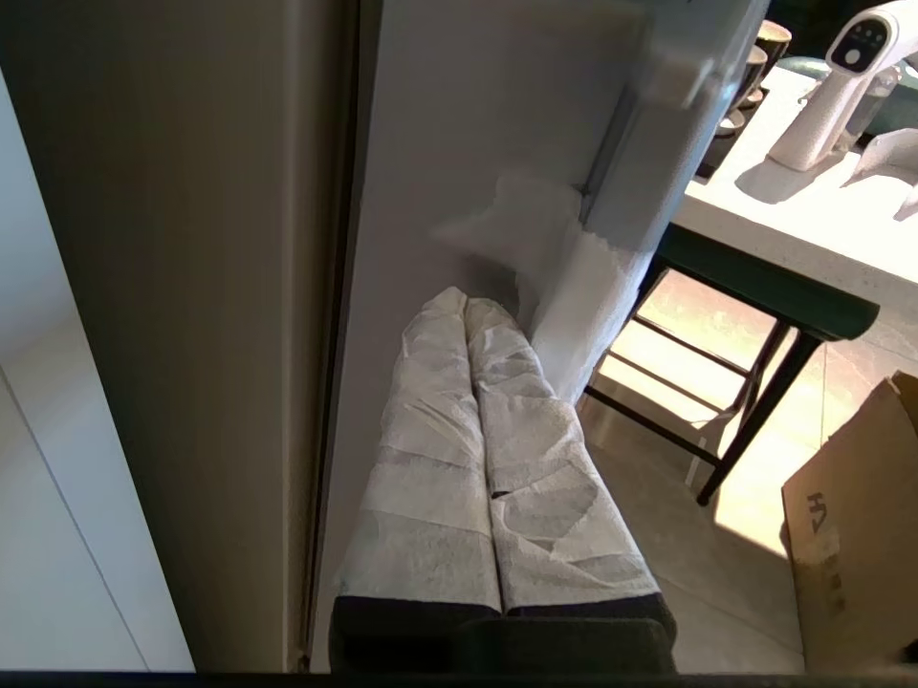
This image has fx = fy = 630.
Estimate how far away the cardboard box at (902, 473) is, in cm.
111.1
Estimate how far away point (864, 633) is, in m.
1.044
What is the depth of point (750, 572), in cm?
129.5
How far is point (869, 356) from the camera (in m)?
1.782
